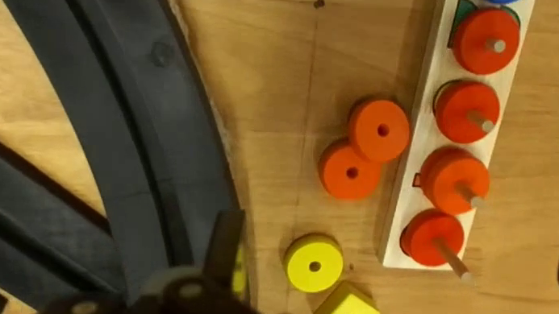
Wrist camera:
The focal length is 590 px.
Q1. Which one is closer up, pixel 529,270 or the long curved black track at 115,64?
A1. the long curved black track at 115,64

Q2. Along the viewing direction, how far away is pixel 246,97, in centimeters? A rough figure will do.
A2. approximately 33 cm

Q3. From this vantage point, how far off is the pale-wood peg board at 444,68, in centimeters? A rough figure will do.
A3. approximately 33 cm

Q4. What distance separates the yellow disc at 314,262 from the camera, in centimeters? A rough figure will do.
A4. approximately 37 cm

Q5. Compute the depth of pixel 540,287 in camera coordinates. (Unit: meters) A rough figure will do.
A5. approximately 0.41 m

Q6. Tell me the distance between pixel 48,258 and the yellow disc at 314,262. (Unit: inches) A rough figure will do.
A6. approximately 6 in

